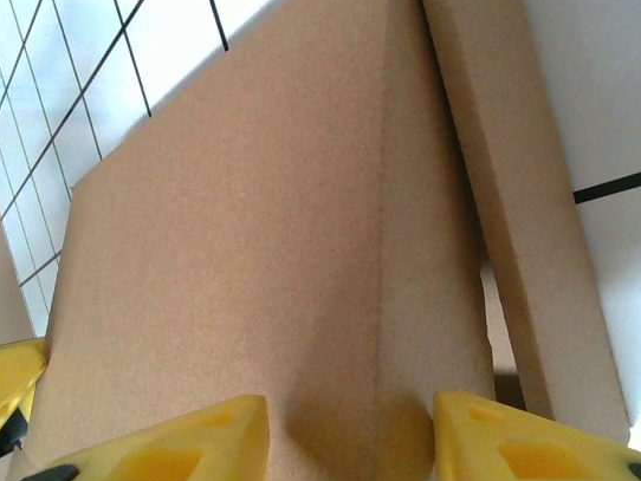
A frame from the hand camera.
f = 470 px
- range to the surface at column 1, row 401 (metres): 0.235
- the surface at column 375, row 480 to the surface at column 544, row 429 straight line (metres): 0.028
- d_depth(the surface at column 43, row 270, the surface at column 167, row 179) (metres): 0.396
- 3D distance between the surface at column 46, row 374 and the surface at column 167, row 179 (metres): 0.148
